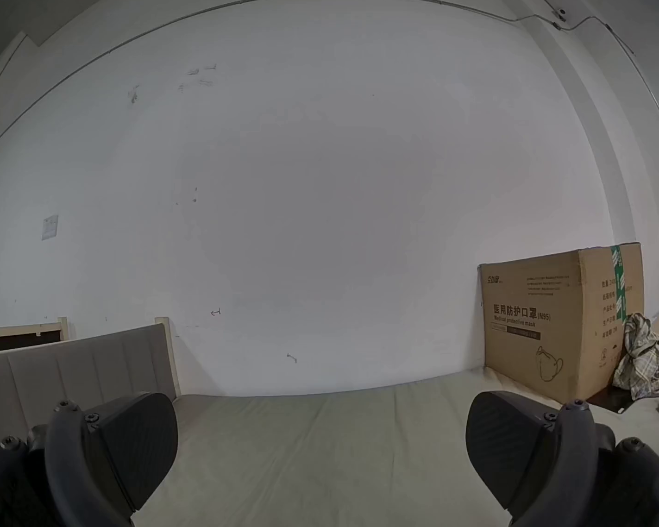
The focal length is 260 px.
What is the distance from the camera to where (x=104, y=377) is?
597 mm

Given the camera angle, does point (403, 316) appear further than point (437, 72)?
No

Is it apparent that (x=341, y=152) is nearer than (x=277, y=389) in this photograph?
No

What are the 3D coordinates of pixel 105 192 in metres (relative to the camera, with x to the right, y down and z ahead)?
(-1.349, -0.436, 1.167)

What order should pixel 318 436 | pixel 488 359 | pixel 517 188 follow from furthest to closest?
pixel 517 188
pixel 488 359
pixel 318 436

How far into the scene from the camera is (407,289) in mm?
1141

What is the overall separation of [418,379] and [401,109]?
1.363 m

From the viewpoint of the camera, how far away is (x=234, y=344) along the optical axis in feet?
3.642

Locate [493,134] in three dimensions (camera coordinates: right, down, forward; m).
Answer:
(0.956, -0.746, 1.212)

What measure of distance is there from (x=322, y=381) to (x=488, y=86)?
198.8cm

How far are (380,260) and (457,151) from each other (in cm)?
73.7

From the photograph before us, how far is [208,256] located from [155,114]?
102.3 centimetres

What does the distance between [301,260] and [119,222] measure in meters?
1.080

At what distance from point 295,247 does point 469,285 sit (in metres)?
0.842

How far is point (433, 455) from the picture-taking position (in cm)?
52.3

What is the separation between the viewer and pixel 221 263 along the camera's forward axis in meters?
1.141

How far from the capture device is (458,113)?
1.219m

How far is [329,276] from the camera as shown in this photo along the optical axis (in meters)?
1.142

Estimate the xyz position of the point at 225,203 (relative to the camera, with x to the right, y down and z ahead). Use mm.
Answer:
(-495, -285, 1165)

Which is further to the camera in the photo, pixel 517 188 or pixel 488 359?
pixel 517 188

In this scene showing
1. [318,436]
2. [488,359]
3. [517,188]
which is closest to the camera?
[318,436]

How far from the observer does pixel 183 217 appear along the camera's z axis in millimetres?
1158

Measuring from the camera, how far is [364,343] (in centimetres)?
111.8
